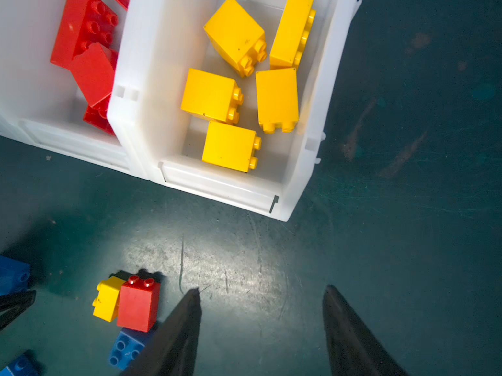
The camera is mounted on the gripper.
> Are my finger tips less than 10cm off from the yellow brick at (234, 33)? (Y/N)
N
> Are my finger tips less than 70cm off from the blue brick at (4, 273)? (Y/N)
Y
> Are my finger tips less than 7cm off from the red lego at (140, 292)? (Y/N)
N
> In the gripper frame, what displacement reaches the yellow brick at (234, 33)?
1.4cm left, 10.5cm up and 14.0cm forward
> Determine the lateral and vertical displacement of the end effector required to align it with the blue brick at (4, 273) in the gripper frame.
24.6cm left and 8.8cm down
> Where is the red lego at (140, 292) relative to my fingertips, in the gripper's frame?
10.8cm left, 9.6cm down and 7.9cm forward
